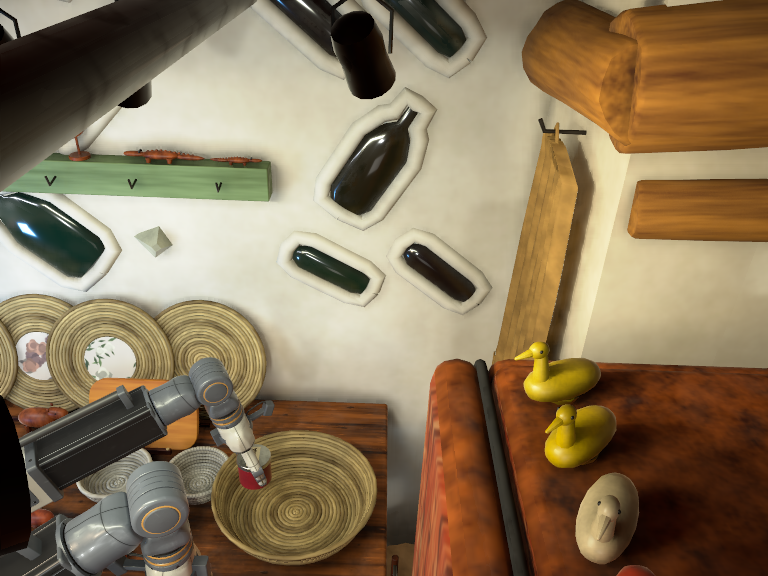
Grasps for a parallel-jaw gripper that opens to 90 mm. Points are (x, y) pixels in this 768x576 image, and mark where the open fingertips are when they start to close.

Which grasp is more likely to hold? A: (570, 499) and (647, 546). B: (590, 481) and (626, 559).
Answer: A

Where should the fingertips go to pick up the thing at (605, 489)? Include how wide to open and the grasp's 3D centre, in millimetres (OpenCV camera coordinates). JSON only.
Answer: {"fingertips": [[569, 499], [647, 537]], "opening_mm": 69, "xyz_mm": [195, 201, 565]}

